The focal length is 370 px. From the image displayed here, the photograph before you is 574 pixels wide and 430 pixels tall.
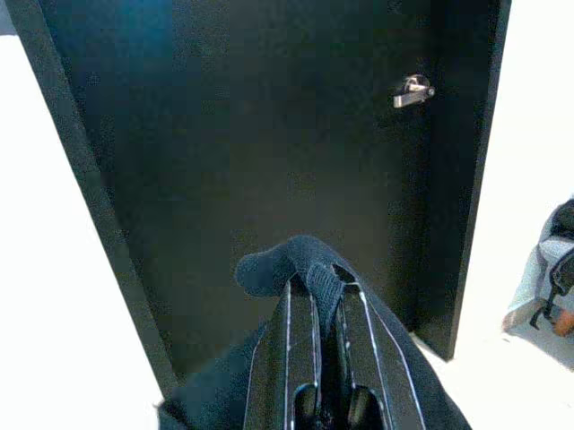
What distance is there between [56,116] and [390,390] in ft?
1.557

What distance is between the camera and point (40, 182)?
45.9 centimetres

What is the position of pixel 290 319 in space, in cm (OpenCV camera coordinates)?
(0.0, 2.3, 7.9)

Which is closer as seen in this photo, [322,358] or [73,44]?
[322,358]

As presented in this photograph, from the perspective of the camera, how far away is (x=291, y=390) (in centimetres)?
6.8

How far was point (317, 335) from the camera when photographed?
0.253ft

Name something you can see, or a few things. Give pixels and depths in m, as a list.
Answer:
- dark cloth [273, 269]: 0.116 m

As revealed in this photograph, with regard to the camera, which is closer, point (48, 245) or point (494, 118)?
point (48, 245)

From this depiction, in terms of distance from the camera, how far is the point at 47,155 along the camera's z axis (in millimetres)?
453

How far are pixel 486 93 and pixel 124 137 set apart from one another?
0.672 metres

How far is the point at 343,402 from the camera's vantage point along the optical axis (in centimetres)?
7.0

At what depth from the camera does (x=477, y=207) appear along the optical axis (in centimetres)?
86.5

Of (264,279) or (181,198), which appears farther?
(181,198)

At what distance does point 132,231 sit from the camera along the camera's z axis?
0.570 metres

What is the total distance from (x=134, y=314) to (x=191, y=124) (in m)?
0.300

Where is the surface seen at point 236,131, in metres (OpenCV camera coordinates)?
(-0.088, -0.135, 0.599)

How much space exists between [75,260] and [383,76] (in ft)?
2.015

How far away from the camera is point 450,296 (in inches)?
39.98
